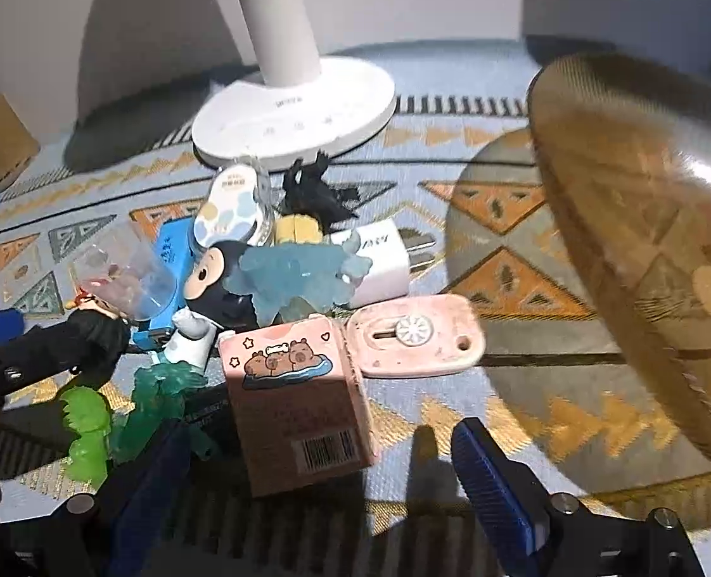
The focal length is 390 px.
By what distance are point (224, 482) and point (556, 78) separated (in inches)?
9.55

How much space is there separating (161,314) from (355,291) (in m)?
0.095

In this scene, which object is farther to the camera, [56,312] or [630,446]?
[56,312]

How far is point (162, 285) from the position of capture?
0.586ft

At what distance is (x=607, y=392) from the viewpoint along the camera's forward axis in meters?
0.137

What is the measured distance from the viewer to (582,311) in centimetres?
16.0

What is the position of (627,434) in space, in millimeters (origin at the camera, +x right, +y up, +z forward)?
(115, -57, 125)

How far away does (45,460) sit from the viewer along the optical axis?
0.142 m

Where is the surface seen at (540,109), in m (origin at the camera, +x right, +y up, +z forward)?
(0.080, 0.077, 0.141)

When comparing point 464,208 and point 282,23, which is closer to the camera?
point 464,208

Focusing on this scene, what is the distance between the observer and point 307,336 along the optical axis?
13.2cm

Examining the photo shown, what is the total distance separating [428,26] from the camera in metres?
0.295

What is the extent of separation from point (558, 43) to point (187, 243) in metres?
0.364

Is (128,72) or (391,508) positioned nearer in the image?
(391,508)

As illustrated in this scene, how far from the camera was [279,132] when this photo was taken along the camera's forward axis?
0.789 feet

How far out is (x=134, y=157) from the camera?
29.2 centimetres

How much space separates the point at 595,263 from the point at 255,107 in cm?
25.7

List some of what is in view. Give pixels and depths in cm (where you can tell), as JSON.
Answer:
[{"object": "lamp", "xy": [287, 79], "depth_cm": 27.4}, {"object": "toys", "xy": [249, 301], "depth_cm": 14.7}, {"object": "pink carton", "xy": [294, 408], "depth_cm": 12.2}, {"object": "ribbed amber glass bowl", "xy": [694, 282]}]
